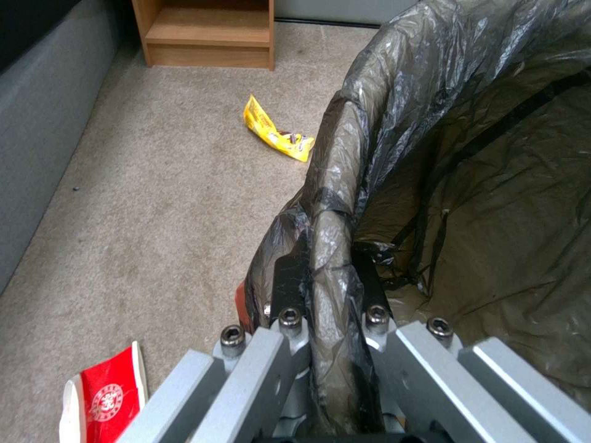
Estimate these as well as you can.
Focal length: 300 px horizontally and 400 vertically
For the surface at (x=104, y=69) versus the surface at (x=398, y=141), closer to the camera is the surface at (x=398, y=141).
For the surface at (x=245, y=213) versus the surface at (x=112, y=384), closer to the camera is the surface at (x=112, y=384).
For the surface at (x=180, y=170) versus the surface at (x=82, y=350), closer to the camera is the surface at (x=82, y=350).
Between the surface at (x=245, y=213) and the surface at (x=207, y=299), the distance is 15.3 cm.
The image puts the surface at (x=207, y=299) at a depth of 48.4 cm.
Between the surface at (x=180, y=170) and the surface at (x=398, y=141), the distance is 56.4 cm.
